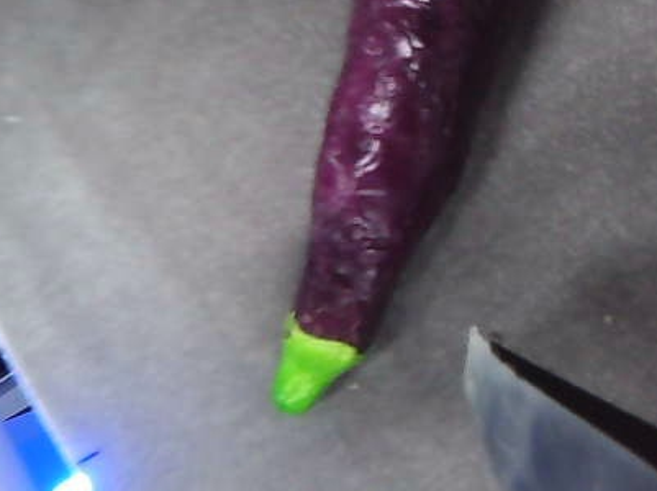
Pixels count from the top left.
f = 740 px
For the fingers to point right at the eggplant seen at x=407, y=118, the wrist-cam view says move up.
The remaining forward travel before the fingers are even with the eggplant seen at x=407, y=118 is 55 millimetres.
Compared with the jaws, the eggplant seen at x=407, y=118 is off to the right.
